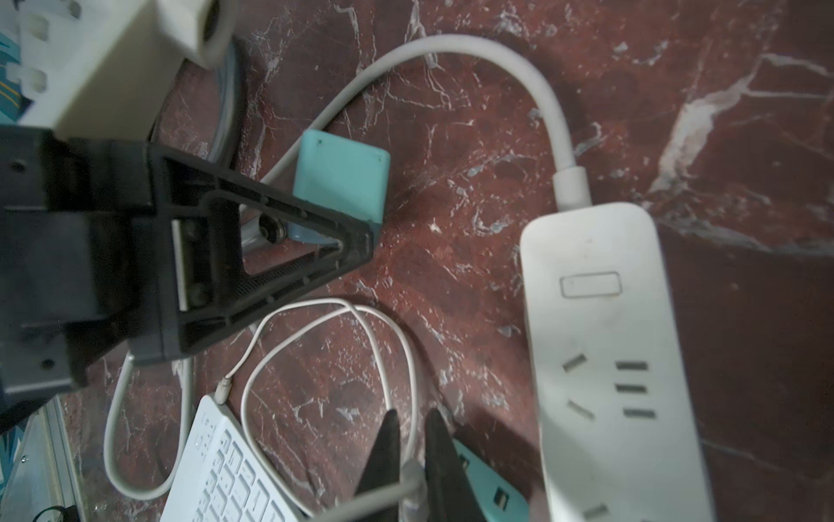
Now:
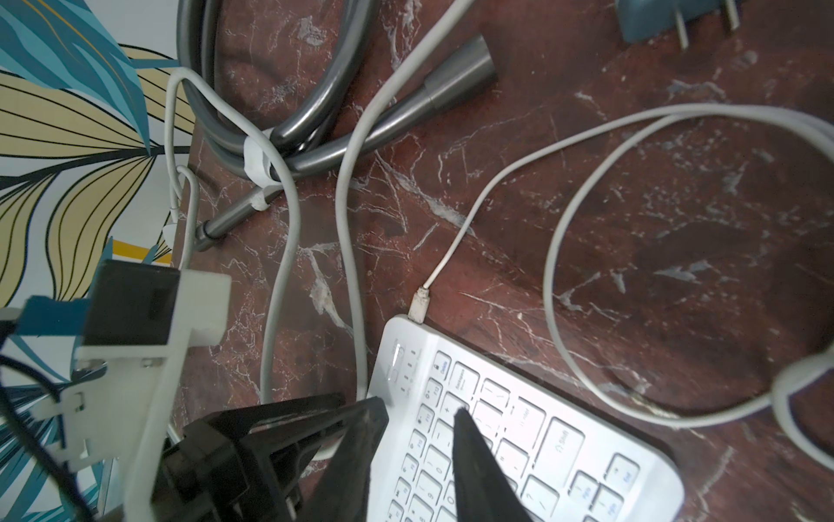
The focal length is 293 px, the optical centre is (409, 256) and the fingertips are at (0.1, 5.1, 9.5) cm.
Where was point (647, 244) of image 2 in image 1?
[336, 387]
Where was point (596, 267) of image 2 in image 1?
[312, 394]
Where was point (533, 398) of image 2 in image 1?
[265, 482]
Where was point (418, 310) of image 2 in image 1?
[219, 395]
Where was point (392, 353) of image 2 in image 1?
[201, 423]
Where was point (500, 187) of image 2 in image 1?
[277, 316]
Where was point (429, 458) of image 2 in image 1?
[207, 516]
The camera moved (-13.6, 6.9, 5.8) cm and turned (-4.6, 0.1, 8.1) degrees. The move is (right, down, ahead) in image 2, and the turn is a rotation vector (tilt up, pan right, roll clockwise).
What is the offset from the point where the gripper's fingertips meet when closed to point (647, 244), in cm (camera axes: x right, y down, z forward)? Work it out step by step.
Match in image 1: (336, 387)
Lens distortion: small
Corrected for the turn = (336, 387) rotated by (4.6, -0.1, -8.1) degrees = (355, 368)
Shift in x = 355 − 647 = -292 px
Pixels from centre = 355 − 409 = -54 px
Depth = (focal length × move right − pixels from centre × move ahead) ÷ shift = (293 × (-13.6) − (-54) × 5.8) ÷ (-292) = (-3984.8 − (-313.2)) ÷ (-292) = -3671.6 ÷ (-292) = 12.6 cm
Right of the camera = (x − centre x) × depth ÷ focal length = (647 − 409) × 12.6 ÷ 293 = 10.2 cm
Down from the camera = (y − centre y) × depth ÷ focal length = (244 − 256) × 12.6 ÷ 293 = -0.5 cm
From the fingertips = (right, down, depth) − fingertips = (10.2, -0.5, 12.6) − (0.1, 5.1, 9.5) = (10.1, -5.6, 3.1) cm
If I closed now, would that point be between the fingertips? no
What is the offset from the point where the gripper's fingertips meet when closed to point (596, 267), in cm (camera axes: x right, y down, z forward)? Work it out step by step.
Match in image 1: (312, 394)
Lens distortion: small
Corrected for the turn = (312, 394) rotated by (4.6, -0.1, -8.1) degrees = (333, 378)
Shift in x = 333 − 596 = -263 px
Pixels from centre = 333 − 409 = -76 px
Depth = (focal length × move right − pixels from centre × move ahead) ÷ shift = (293 × (-13.6) − (-76) × 5.8) ÷ (-263) = (-3984.8 − (-440.8)) ÷ (-263) = -3544 ÷ (-263) = 13.5 cm
Right of the camera = (x − centre x) × depth ÷ focal length = (596 − 409) × 13.5 ÷ 293 = 8.6 cm
Down from the camera = (y − centre y) × depth ÷ focal length = (267 − 256) × 13.5 ÷ 293 = 0.5 cm
From the fingertips = (right, down, depth) − fingertips = (8.6, 0.5, 13.5) − (0.1, 5.1, 9.5) = (8.5, -4.6, 4.0) cm
If I closed now, would that point be between the fingertips? no
